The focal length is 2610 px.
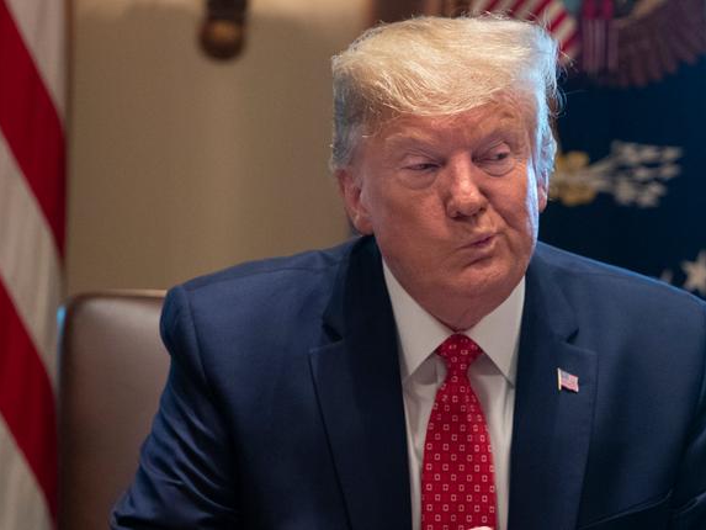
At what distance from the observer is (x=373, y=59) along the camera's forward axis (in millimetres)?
3672

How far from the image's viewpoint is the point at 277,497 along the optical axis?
146 inches

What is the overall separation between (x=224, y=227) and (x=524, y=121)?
3678 millimetres

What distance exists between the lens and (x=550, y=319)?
3.95 meters

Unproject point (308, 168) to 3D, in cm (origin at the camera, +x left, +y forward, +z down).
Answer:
(12, 737, -27)

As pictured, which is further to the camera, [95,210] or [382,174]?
[95,210]

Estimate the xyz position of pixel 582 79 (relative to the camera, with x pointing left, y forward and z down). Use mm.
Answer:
(-630, 7172, -510)

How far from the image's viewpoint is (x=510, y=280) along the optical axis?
3699mm

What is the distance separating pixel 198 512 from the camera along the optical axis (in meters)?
3.70

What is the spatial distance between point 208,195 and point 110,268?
1.13ft

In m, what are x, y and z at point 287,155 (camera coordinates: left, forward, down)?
(0.18, 7.35, -0.31)

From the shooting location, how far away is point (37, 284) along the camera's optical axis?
6.32 m

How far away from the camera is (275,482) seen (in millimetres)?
3726

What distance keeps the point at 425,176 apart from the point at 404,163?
0.14ft

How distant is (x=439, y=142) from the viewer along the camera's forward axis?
3.57 m

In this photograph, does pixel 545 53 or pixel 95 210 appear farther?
pixel 95 210

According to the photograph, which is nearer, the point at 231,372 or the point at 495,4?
the point at 231,372

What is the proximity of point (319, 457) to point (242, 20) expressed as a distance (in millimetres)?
3600

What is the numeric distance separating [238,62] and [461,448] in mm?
3670

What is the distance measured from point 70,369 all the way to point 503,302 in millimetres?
840

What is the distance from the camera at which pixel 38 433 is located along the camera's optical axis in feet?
20.6
